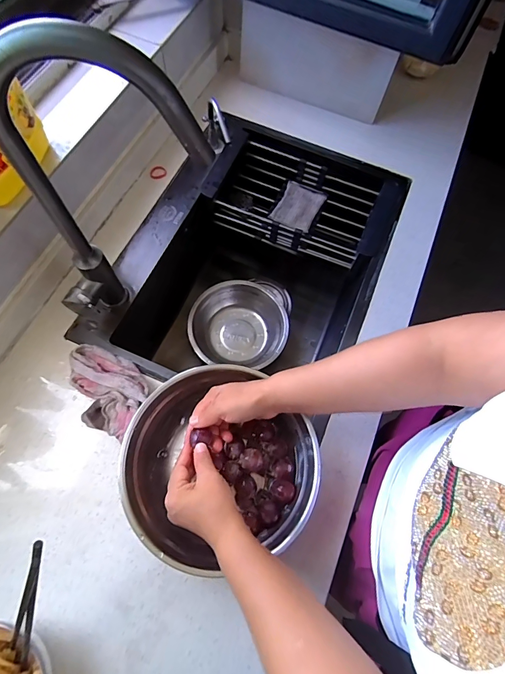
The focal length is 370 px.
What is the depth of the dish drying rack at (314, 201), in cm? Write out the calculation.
Endpoints: (210, 170), (391, 231)
Actual size ≈ 40.5 cm
Apparent size = sqrt((391 - 210)^2 + (231 - 170)^2) = 191 px
Distance = focal length * actual size / apparent size = 370 * 40.5 / 191 = 78.5 cm
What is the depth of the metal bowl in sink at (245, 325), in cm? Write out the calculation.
Endpoints: (186, 325), (289, 325)
Actual size ≈ 22.9 cm
Apparent size = 289 - 186 = 103 px
Distance = focal length * actual size / apparent size = 370 * 22.9 / 103 = 82.3 cm
